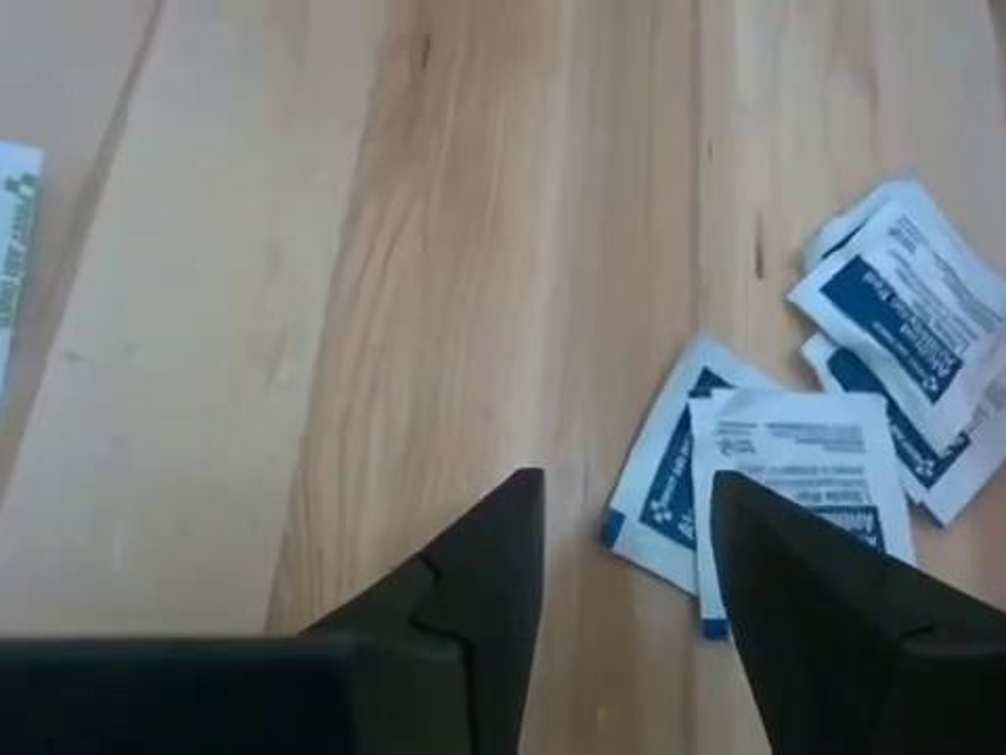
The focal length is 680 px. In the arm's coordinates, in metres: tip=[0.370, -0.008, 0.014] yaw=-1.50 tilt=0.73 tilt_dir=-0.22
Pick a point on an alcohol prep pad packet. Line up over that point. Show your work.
Alcohol prep pad packet: at (650, 512)
Going straight down, the gripper lands at: (584, 516)
Error right in the image ≈ 0.013 m
Error up in the image ≈ 0.001 m
Image right, in the arm's axes = (cos(yaw), sin(yaw)) = (cos(-1.50), sin(-1.50)) = (0.071, -0.997)
Image up, in the arm's axes = (-sin(yaw), cos(yaw)) = (0.997, 0.071)
Move = error right * image right + error up * image up = 0.013 * (0.071, -0.997) + 0.001 * (0.997, 0.071) = (0.002, -0.013) m
Target = tip + move = (0.370, -0.008) + (0.002, -0.013) = (0.372, -0.021) m
Length of the move = sqrt(0.002^2 + (-0.013)^2) = 0.013 m
Lined up already (within 0.02 m)? 0.013 < 0.02, so yes
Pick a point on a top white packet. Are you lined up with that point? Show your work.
Top white packet: at (906, 300)
Going straight down, the gripper lands at: (584, 516)
Error right in the image ≈ 0.082 m
Error up in the image ≈ 0.055 m
Image right, in the arm's axes = (cos(yaw), sin(yaw)) = (cos(-1.50), sin(-1.50)) = (0.071, -0.997)
Image up, in the arm's axes = (-sin(yaw), cos(yaw)) = (0.997, 0.071)
Move = error right * image right + error up * image up = 0.082 * (0.071, -0.997) + 0.055 * (0.997, 0.071) = (0.061, -0.078) m
Target = tip + move = (0.370, -0.008) + (0.061, -0.078) = (0.431, -0.086) m
Length of the move = sqrt(0.061^2 + (-0.078)^2) = 0.099 m
Lined up (within 0.02 m)? 0.099 >= 0.02, so no
